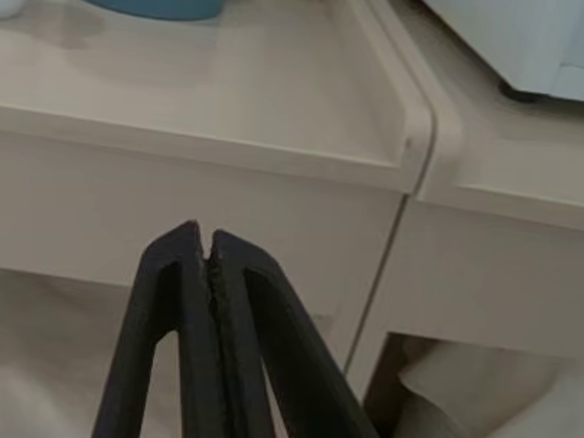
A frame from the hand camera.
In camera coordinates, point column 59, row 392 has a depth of seven hundred thirty-nine millimetres.
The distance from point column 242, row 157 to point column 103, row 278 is one hundred fourteen millimetres.
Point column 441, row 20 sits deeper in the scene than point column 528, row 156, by two hundred twenty-one millimetres.
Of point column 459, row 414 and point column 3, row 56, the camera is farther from point column 459, row 414.
